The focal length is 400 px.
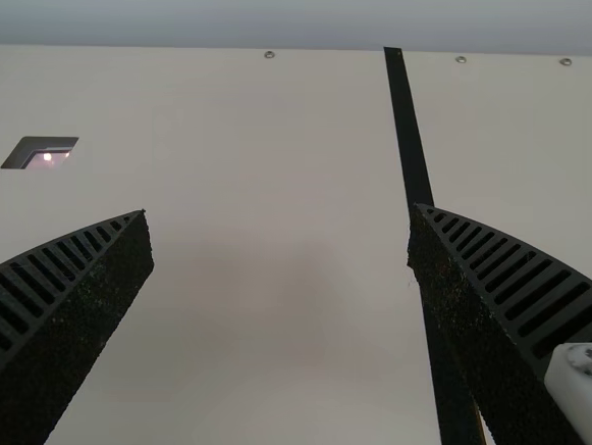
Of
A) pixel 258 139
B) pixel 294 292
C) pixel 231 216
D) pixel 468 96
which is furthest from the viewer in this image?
pixel 468 96

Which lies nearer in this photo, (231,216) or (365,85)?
(231,216)

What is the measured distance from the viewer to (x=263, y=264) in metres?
0.331

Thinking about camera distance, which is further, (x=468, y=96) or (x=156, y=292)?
(x=468, y=96)

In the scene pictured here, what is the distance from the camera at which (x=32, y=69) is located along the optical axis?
521mm

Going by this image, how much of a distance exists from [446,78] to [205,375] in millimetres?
439

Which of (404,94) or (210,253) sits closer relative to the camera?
(210,253)

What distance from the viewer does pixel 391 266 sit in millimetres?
328

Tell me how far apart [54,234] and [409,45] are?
20.14 inches

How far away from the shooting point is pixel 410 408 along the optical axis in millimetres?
259

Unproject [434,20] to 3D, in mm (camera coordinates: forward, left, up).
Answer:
(547, -193, 280)

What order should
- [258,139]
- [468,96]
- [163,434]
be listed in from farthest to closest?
[468,96]
[258,139]
[163,434]

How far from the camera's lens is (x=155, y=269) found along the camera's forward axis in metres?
0.330

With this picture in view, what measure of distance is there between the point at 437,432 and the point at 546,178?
0.902 feet

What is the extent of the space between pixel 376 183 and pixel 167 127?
236mm

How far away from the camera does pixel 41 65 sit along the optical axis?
0.526 m

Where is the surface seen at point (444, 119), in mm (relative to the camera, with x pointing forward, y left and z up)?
(444, -167, 115)

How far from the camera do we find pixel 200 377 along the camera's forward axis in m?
0.277

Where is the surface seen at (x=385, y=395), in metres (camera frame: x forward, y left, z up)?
(0.265, -0.060, -0.115)

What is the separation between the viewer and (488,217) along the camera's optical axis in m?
0.359

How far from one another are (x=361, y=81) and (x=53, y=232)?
37.3cm

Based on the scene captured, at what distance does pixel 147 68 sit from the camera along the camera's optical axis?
1.697ft

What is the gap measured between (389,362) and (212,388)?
12.3cm
